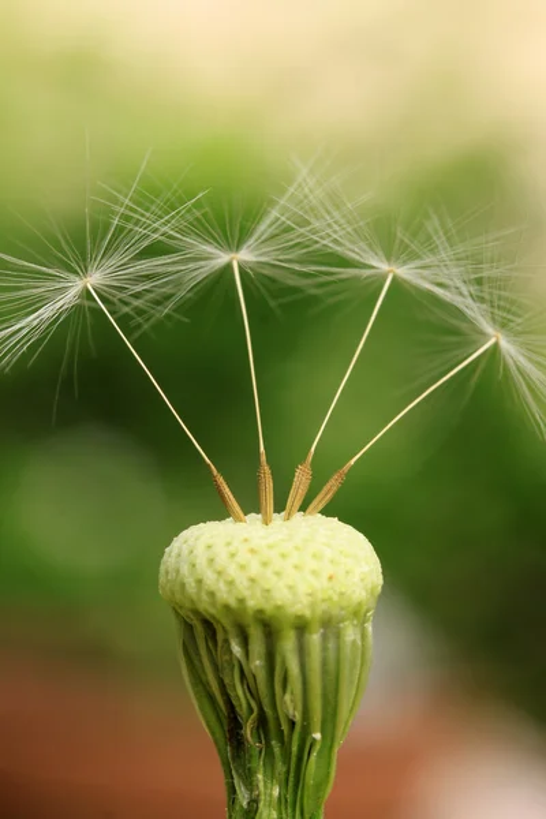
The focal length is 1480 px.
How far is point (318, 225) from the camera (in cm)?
8.2
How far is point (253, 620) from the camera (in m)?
0.07
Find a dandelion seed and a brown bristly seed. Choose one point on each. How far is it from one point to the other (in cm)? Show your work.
Dandelion seed: at (235, 257), depth ≈ 8.0 cm
Brown bristly seed: at (265, 490), depth ≈ 7.1 cm
Offset across the image ≈ 1.2 cm
Depth offset = 8.0 − 7.1 = 0.9 cm
Straight-line distance = √(offset across the image² + depth offset²) = √(1.2² + 0.9²) = 1.5 cm
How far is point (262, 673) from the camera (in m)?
0.07
